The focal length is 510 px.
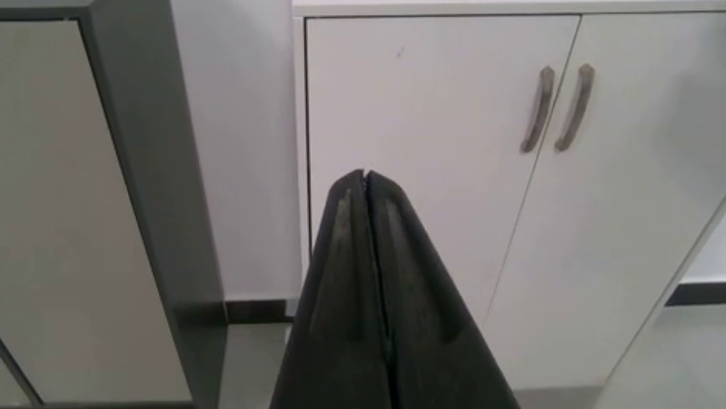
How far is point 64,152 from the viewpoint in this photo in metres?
0.471

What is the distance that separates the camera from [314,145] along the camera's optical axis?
1.581ft

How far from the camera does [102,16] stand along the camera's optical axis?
16.91 inches

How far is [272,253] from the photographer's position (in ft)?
3.021

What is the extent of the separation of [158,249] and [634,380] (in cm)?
88.8

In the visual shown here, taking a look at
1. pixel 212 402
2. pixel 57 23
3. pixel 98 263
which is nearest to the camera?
pixel 57 23

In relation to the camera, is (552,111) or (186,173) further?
(186,173)

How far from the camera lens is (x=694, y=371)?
3.270 ft

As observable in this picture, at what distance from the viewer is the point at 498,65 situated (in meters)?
0.452

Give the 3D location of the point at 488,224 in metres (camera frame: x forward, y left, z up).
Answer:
(0.569, -0.138, -0.022)

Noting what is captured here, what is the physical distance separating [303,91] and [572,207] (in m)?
0.325

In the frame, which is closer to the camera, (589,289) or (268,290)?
(589,289)

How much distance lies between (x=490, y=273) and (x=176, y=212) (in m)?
0.411

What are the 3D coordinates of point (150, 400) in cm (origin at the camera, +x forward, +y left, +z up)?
(74.4, 32.6, -30.1)

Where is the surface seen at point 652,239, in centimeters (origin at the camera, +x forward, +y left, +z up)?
(61.9, -34.1, -4.2)

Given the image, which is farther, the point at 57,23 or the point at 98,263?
the point at 98,263

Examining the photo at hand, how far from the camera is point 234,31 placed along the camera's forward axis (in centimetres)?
66.4

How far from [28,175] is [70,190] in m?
0.041

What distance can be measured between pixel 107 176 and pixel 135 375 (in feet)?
1.161

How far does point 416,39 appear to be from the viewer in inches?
16.91

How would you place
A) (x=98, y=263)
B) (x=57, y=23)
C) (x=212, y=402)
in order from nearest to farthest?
(x=57, y=23)
(x=98, y=263)
(x=212, y=402)

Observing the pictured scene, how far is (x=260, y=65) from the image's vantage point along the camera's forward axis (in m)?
0.698

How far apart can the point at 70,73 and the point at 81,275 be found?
260mm
